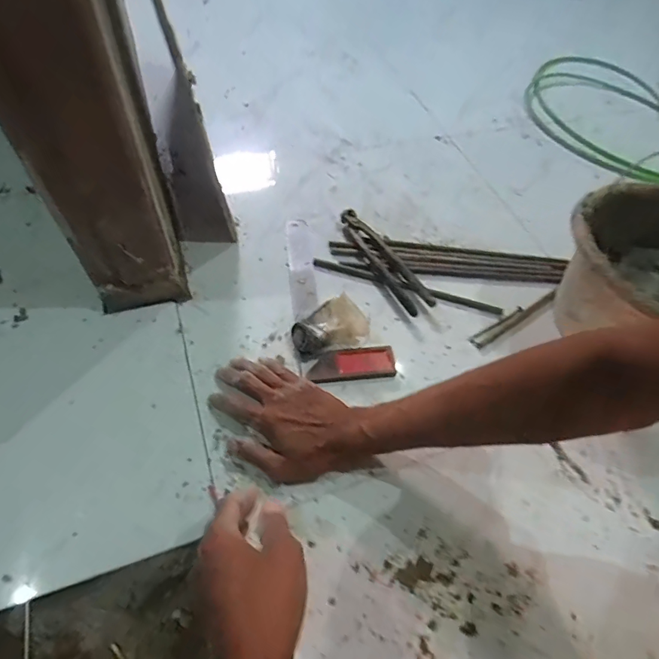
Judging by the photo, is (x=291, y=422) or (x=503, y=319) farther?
(x=503, y=319)

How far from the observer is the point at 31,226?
2.170 feet

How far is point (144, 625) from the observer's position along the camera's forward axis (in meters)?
0.420

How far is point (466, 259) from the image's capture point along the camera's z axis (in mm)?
691

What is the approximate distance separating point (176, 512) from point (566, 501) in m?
0.442

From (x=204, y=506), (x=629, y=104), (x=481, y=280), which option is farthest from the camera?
(x=629, y=104)

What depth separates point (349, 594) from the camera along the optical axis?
0.425 metres

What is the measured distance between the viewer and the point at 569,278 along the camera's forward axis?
548 millimetres

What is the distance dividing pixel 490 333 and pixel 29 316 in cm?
63.7

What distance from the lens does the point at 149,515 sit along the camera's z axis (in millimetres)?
453

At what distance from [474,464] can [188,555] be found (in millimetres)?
337

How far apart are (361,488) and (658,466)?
38.3cm

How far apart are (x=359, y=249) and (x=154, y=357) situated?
34.4 centimetres

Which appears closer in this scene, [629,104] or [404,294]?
[404,294]

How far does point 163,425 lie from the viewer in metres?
0.507

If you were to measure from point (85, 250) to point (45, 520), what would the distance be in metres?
0.298

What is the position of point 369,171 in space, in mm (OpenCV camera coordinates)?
(76, -301, 813)

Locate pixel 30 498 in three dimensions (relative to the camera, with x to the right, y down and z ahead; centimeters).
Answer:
(-32.1, 18.2, 45.7)

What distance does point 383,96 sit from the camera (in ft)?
3.517

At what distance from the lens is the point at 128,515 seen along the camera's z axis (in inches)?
17.78

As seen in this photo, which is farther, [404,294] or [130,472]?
[404,294]

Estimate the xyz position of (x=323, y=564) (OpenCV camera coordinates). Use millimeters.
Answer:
(-6, 241, 437)

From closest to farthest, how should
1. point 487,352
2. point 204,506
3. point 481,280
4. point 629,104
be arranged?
point 204,506
point 487,352
point 481,280
point 629,104
